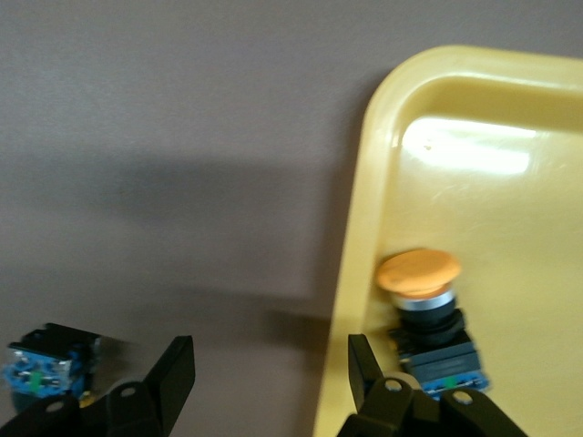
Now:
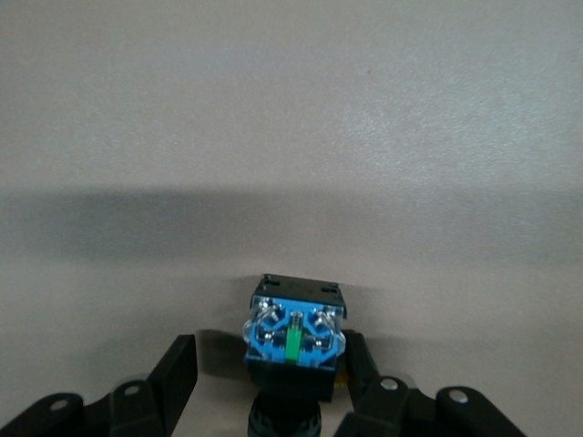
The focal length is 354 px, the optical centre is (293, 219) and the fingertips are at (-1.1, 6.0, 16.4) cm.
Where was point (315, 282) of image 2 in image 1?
[78, 334]
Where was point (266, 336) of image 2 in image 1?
[19, 373]
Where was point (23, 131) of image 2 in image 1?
out of view
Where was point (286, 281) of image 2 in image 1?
[54, 333]
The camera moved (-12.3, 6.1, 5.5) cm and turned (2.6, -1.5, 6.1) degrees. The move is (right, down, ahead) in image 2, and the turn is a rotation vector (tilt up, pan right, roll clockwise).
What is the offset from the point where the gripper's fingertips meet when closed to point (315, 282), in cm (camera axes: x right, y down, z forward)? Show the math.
Match in image 1: (78, 334)
Lens distortion: small
Without the rotation = (78, 334) rotated by (-2.6, 1.5, -6.1) degrees = (101, 372)
Disparity in x = 101 - 315 = -214 px
Pixels from centre = 101 - 293 = -192 px
Depth = (focal length * move right - pixels from centre * move ahead) / disparity = (354 * (-12.3) - (-192) * 5.5) / (-214) = (-4354.2 - (-1056)) / (-214) = -3298.2 / (-214) = 15.4 cm
Right of the camera = (x - centre x) * depth / focal length = (315 - 293) * 15.4 / 354 = 1.0 cm
Down from the camera = (y - centre y) * depth / focal length = (282 - 219) * 15.4 / 354 = 2.7 cm
From the fingertips = (right, down, depth) - fingertips = (1.0, 2.7, 15.4) - (-1.1, 6.0, 16.4) = (2.1, -3.3, -1.0) cm
Between the fingers? no
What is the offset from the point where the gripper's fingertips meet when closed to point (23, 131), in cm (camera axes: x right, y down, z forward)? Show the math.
Match in image 1: out of view, so can't triangulate
Estimated depth: about 15.0 cm
Right of the camera: about -11.6 cm
Down from the camera: about -3.8 cm
From the fingertips = (right, down, depth) - fingertips = (-11.6, -3.8, 15.0) - (-1.1, 6.0, 16.4) = (-10.5, -9.8, -1.4) cm
Between the fingers? no
